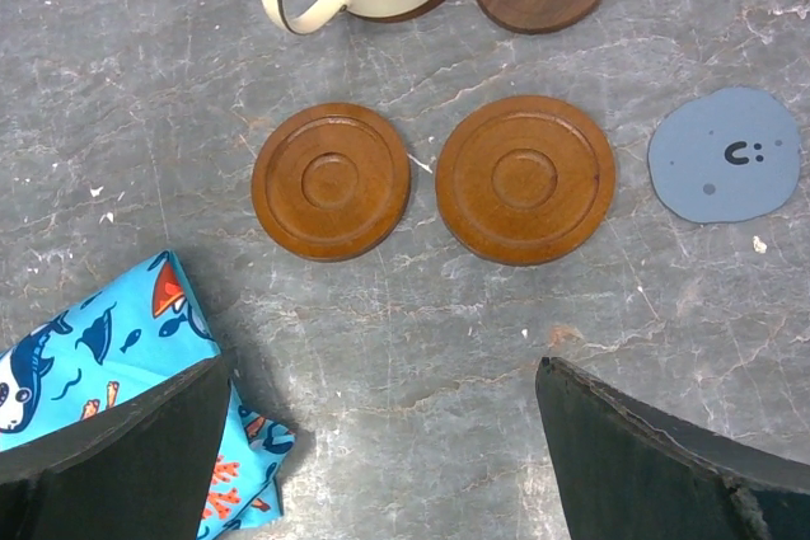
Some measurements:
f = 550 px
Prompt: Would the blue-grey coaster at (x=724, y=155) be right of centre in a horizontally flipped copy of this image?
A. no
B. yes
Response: A. no

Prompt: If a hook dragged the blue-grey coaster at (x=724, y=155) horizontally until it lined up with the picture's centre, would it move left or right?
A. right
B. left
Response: B. left

